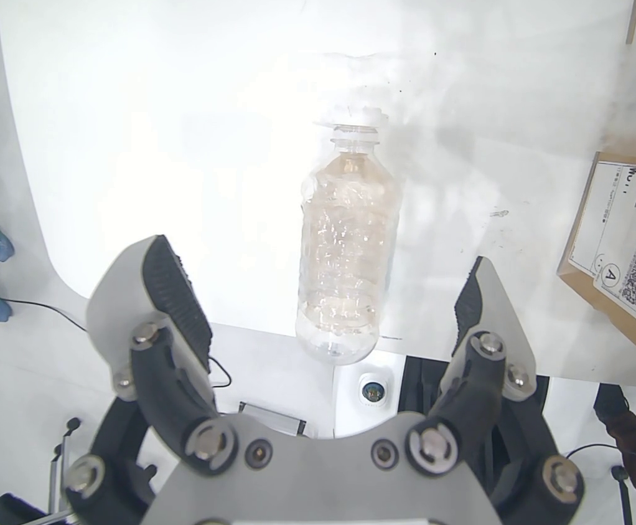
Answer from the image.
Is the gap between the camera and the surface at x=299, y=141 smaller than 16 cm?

no

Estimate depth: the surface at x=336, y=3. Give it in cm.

18.0 cm

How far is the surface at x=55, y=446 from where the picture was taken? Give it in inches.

65.8 in

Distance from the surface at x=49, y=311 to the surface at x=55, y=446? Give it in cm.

100.1 cm

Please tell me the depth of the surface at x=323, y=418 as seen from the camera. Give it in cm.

124.7 cm

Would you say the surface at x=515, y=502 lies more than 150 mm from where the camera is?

no

